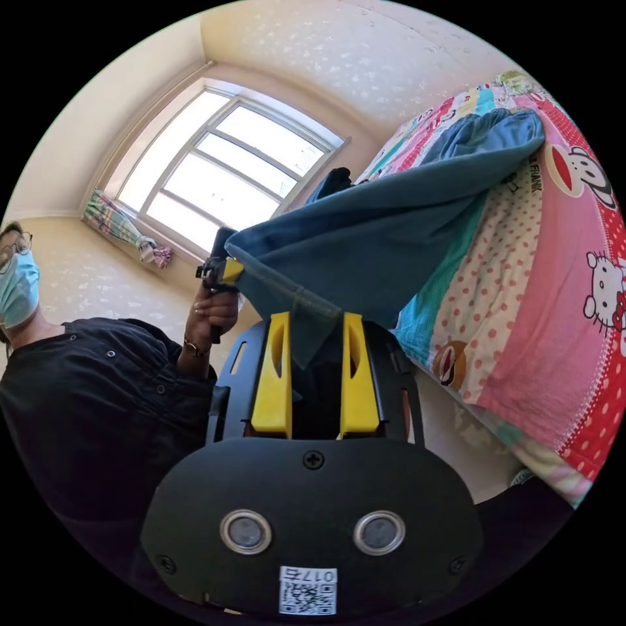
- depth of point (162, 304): 1.007 m
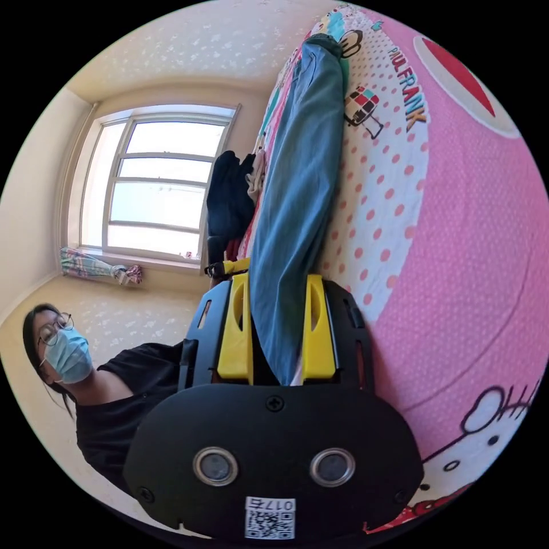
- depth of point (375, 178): 0.082 m
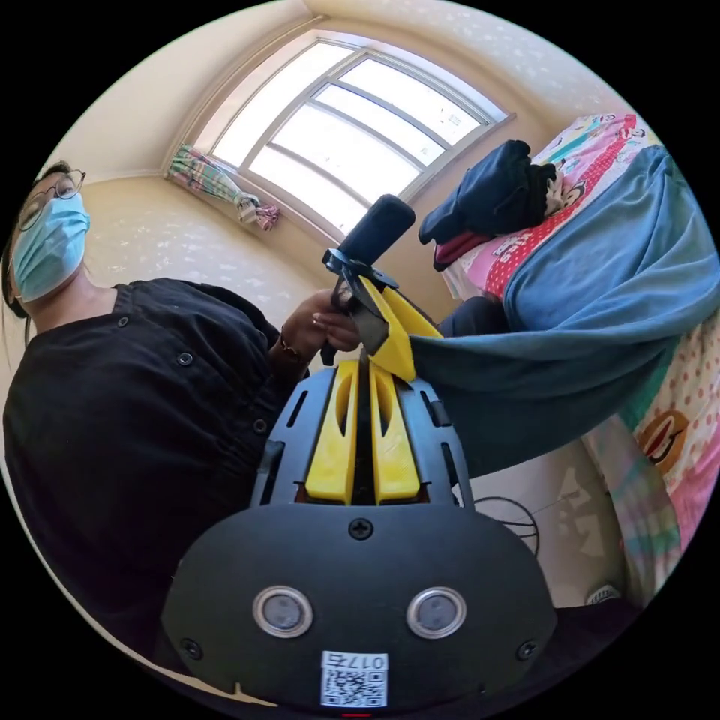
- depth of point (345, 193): 1.246 m
